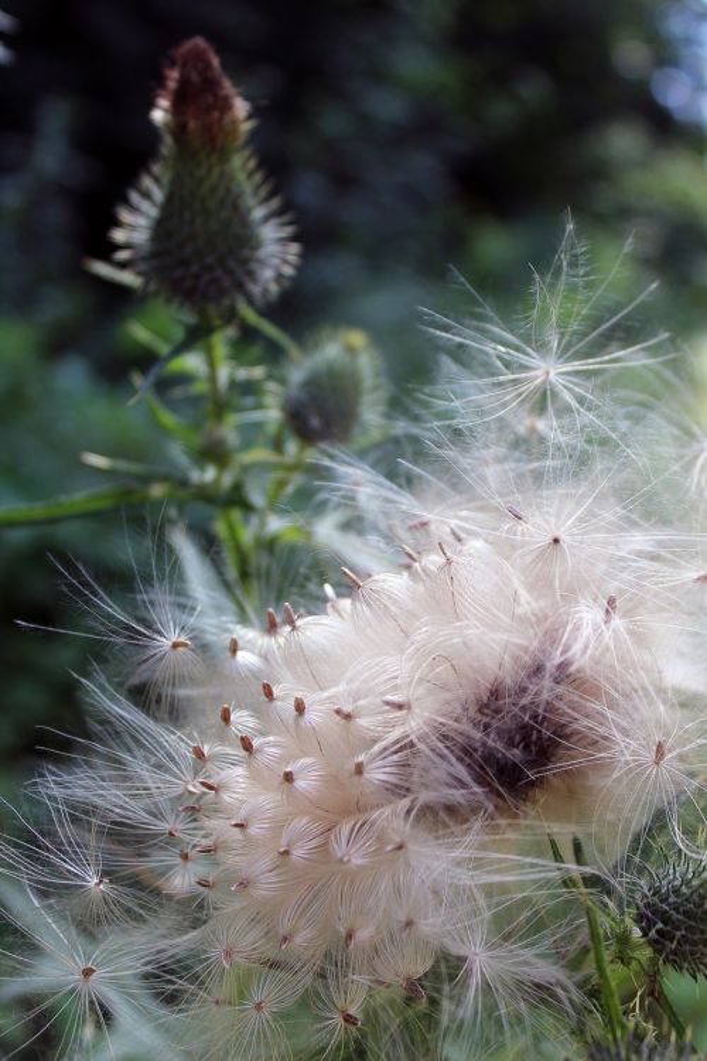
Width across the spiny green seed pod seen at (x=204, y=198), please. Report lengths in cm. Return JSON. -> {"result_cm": 2.4}
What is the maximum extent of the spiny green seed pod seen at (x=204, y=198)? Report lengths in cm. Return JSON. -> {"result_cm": 4.5}
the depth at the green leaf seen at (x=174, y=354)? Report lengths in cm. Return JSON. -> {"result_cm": 26.3}
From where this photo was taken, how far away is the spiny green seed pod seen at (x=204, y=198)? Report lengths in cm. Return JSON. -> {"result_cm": 28.5}
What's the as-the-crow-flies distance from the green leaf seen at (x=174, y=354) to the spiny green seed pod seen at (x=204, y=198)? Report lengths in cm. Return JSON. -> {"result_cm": 3.5}
